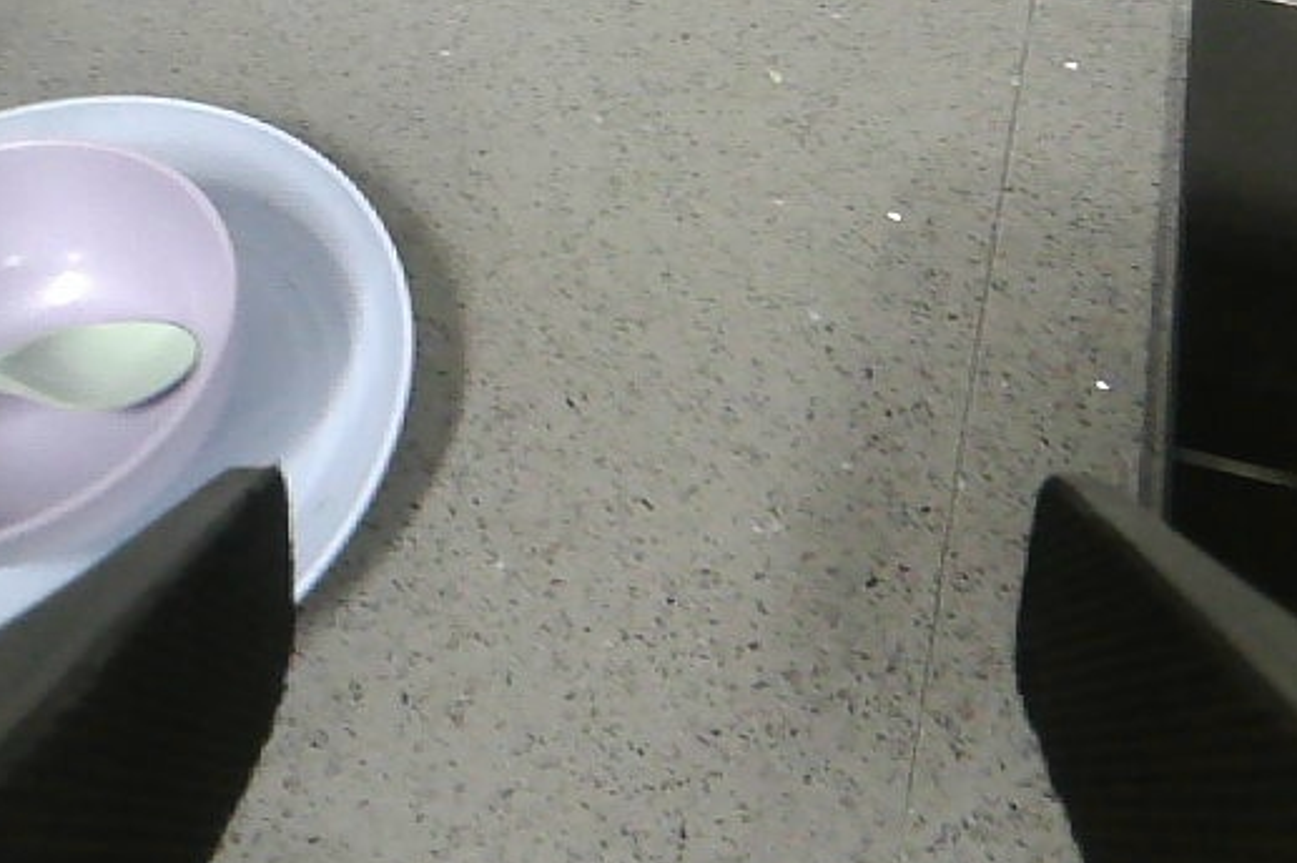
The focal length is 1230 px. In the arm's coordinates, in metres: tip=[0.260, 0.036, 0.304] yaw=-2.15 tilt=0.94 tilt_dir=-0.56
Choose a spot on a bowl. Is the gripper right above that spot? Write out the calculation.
Bowl: pixel (8, 242)
Going straight down, the gripper lands at: (670, 860)
Error right in the image: about -0.216 m
Error up in the image: about 0.182 m
Image right, in the arm's axes = (cos(yaw), sin(yaw)) = (cos(-2.15), sin(-2.15)) = (-0.547, -0.837)
Image up, in the arm's axes = (-sin(yaw), cos(yaw)) = (0.837, -0.547)
Move = error right * image right + error up * image up = -0.216 * (-0.547, -0.837) + 0.182 * (0.837, -0.547) = (0.270, 0.081) m
Target = tip + move = (0.260, 0.036) + (0.270, 0.081) = (0.530, 0.117) m
Length of the move = sqrt(0.270^2 + 0.081^2) = 0.282 m
Lined up (within 0.02 m)? 0.282 >= 0.02, so no
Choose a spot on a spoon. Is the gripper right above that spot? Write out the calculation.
Spoon: pixel (104, 367)
Going straight down, the gripper lands at: (670, 860)
Error right in the image: about -0.174 m
Error up in the image: about 0.137 m
Image right, in the arm's axes = (cos(yaw), sin(yaw)) = (cos(-2.15), sin(-2.15)) = (-0.547, -0.837)
Image up, in the arm's axes = (-sin(yaw), cos(yaw)) = (0.837, -0.547)
Move = error right * image right + error up * image up = -0.174 * (-0.547, -0.837) + 0.137 * (0.837, -0.547) = (0.210, 0.071) m
Target = tip + move = (0.260, 0.036) + (0.210, 0.071) = (0.470, 0.107) m
Length of the move = sqrt(0.210^2 + 0.071^2) = 0.222 m
Lined up (within 0.02 m)? 0.222 >= 0.02, so no
